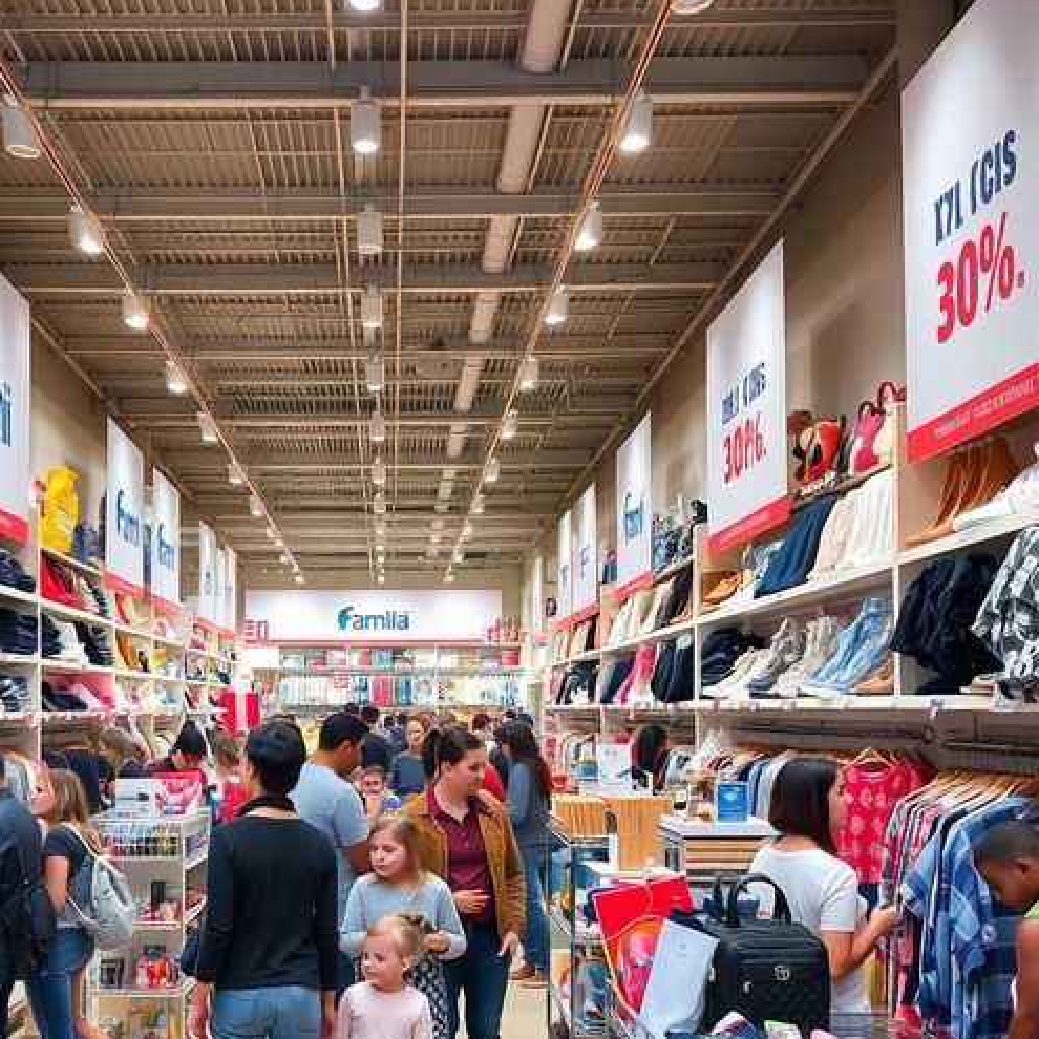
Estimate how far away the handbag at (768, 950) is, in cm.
269.5
